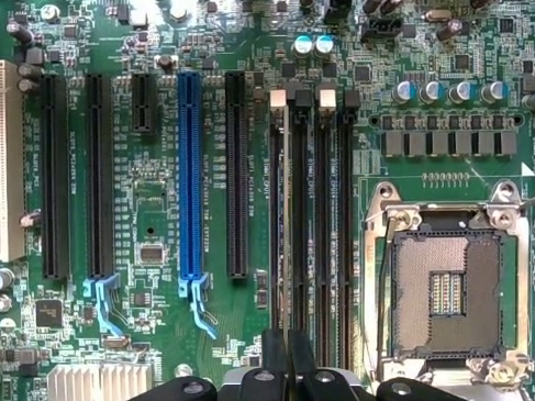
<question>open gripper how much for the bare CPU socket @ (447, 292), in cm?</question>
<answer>4.9 centimeters.</answer>
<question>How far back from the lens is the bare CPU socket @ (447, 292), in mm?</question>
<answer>198 millimeters.</answer>
